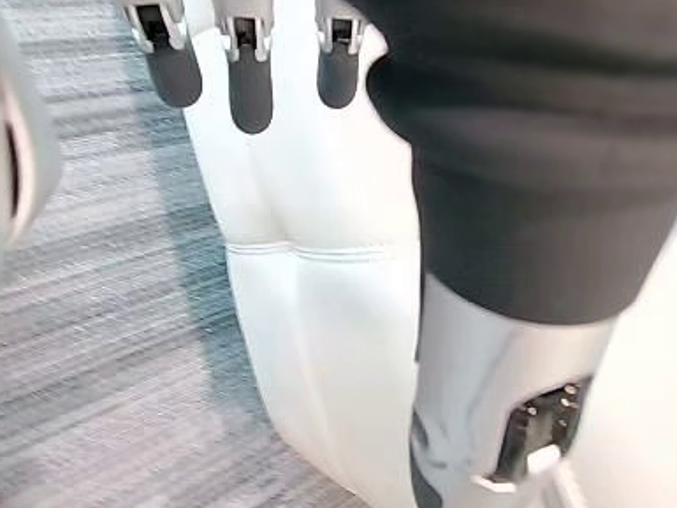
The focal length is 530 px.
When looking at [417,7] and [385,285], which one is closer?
[417,7]

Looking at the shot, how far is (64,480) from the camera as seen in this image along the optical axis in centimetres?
54.1

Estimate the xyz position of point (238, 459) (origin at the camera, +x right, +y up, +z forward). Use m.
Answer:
(-0.113, -0.231, 0.624)

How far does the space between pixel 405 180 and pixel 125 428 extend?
0.428 meters

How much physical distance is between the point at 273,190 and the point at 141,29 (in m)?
0.301

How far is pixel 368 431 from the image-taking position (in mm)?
424

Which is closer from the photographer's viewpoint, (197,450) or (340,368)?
(340,368)

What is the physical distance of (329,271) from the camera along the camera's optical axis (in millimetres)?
400

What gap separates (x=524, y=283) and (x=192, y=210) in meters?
0.576

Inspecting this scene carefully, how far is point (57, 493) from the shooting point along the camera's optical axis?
53.8 cm

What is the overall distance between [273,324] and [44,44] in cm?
36.2

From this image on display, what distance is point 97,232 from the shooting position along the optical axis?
0.555 m

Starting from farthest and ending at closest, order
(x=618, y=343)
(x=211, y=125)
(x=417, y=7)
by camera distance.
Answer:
(x=211, y=125)
(x=618, y=343)
(x=417, y=7)

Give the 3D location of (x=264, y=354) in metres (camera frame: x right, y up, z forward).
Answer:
(-0.077, -0.103, 0.563)

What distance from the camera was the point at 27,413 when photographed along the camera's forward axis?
52.6 centimetres

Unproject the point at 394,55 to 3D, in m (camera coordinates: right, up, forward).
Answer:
(0.006, 0.023, 0.060)

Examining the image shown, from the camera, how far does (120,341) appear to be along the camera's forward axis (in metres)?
0.565

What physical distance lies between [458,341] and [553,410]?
0.017 metres

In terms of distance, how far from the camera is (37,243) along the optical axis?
52.8 centimetres

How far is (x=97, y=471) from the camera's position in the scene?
1.821 feet

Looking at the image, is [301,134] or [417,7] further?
[301,134]

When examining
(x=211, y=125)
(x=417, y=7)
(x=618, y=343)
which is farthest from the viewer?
(x=211, y=125)

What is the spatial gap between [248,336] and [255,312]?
0.177 ft
